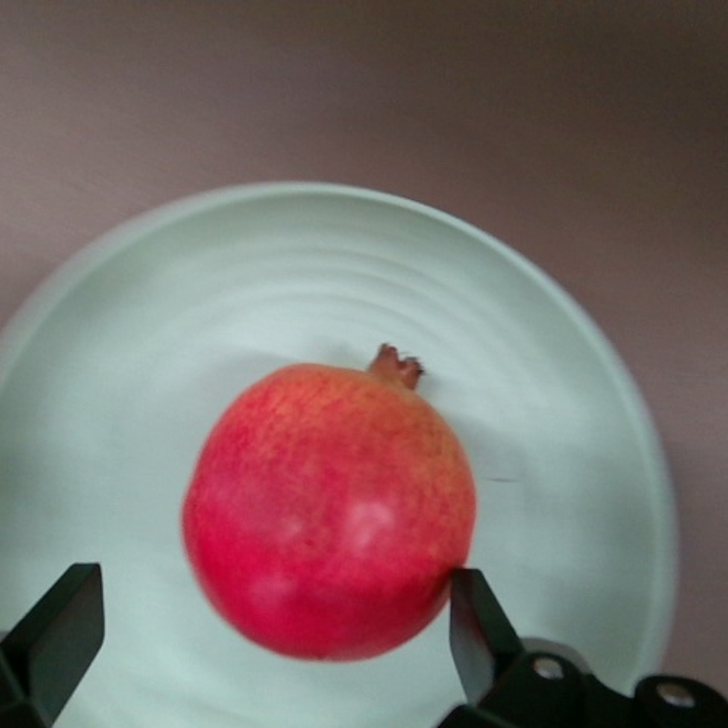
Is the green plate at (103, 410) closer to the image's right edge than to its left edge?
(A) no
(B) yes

A

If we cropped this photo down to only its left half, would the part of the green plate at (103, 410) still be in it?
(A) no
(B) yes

B

